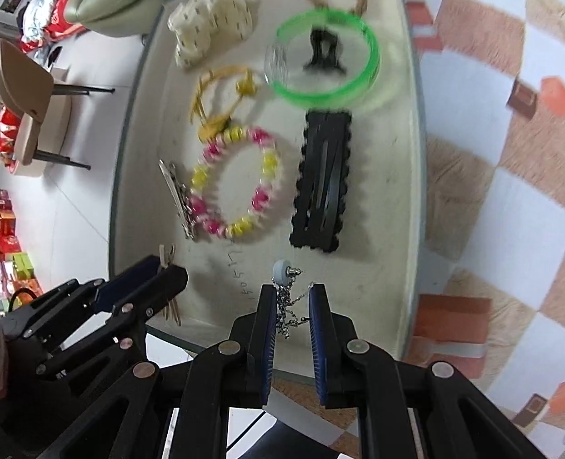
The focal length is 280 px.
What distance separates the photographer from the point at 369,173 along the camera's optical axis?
15.0 centimetres

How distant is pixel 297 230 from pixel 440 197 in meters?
0.08

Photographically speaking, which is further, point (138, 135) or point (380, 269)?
point (138, 135)

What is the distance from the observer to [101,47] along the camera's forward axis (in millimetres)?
1365

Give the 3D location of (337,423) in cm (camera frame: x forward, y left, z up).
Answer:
(15.3, -3.6, -13.1)

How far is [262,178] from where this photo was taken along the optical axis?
165 millimetres

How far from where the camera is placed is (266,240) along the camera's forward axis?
172mm

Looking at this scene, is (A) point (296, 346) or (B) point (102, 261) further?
(B) point (102, 261)

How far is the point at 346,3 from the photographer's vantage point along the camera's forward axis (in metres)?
0.15

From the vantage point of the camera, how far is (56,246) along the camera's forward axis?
4.843 feet

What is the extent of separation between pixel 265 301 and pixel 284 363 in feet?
0.23

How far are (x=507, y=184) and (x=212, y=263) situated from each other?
19.5 cm

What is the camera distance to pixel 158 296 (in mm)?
148

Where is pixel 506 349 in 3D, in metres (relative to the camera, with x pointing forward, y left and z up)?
(0.117, -0.134, -0.074)

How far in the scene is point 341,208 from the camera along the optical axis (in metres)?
0.15

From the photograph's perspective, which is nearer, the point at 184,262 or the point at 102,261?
the point at 184,262

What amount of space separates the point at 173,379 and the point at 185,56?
21.3 cm
